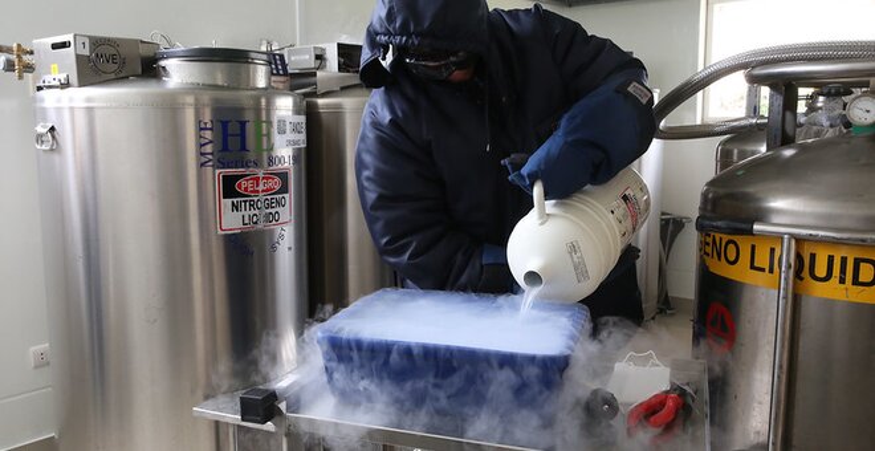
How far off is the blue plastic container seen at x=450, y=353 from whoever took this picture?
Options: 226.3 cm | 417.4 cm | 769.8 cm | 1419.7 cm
226.3 cm
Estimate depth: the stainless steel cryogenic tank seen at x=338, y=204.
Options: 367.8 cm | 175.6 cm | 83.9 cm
367.8 cm
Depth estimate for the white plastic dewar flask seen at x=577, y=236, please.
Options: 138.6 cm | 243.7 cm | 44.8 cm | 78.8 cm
243.7 cm
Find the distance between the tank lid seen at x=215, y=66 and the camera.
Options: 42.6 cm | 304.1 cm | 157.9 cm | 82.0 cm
304.1 cm
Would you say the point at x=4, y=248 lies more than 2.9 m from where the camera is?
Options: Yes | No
Yes
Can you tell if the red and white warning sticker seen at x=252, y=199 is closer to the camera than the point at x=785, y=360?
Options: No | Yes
No
